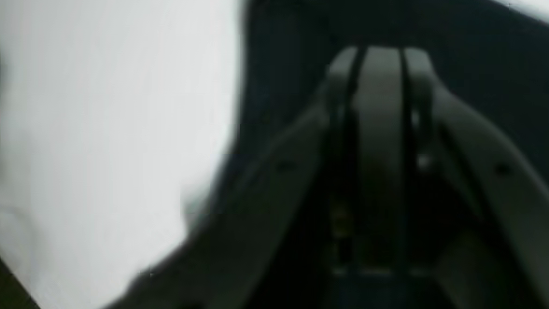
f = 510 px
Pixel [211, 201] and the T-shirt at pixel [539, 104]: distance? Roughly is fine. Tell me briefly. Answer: 16 centimeters
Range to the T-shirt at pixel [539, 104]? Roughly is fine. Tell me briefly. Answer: The depth is 19 centimeters.
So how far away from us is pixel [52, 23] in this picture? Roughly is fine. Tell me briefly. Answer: 33 centimeters.
